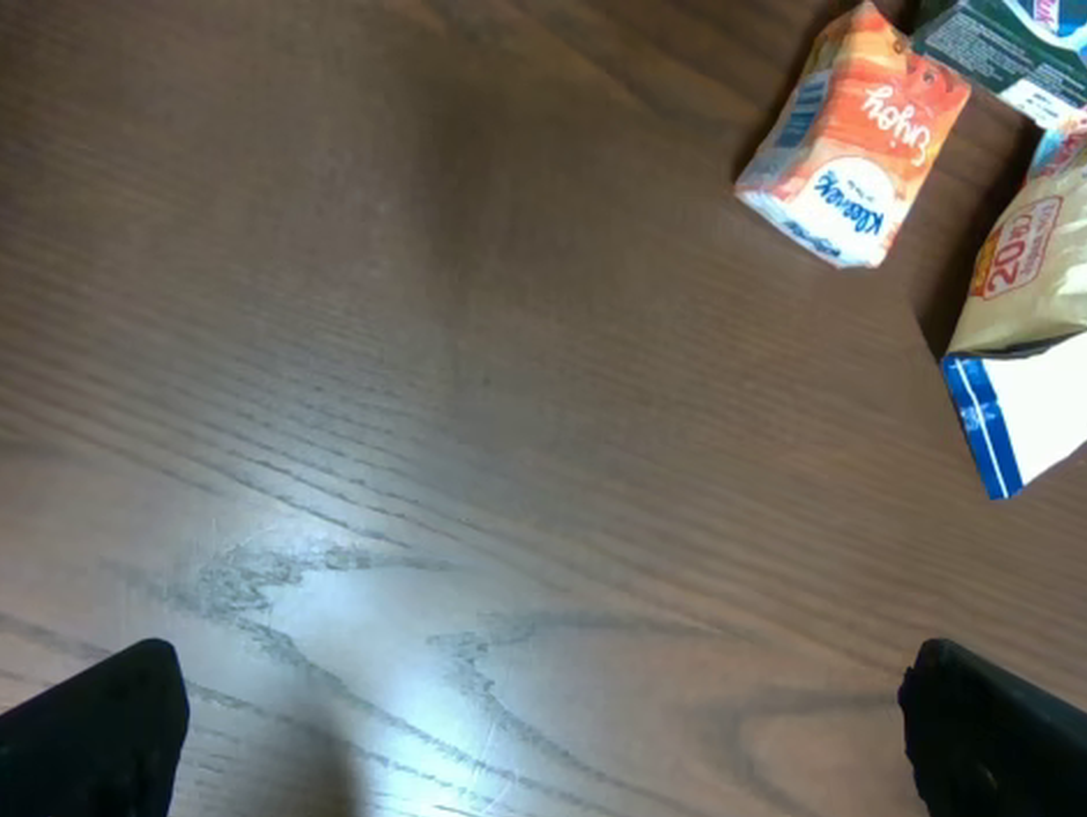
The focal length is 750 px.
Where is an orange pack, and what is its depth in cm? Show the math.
Position in the image: (833, 177)
Edges: (792, 99), (926, 176)
Apparent size = sqrt((926 - 792)^2 + (176 - 99)^2) = 155 px
Physical size ≈ 5.3 cm
Distance = focal length * physical size / apparent size = 750 * 5.3 / 155 = 25.6 cm
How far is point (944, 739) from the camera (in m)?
0.09
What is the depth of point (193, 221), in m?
0.25
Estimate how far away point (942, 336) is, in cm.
29.8
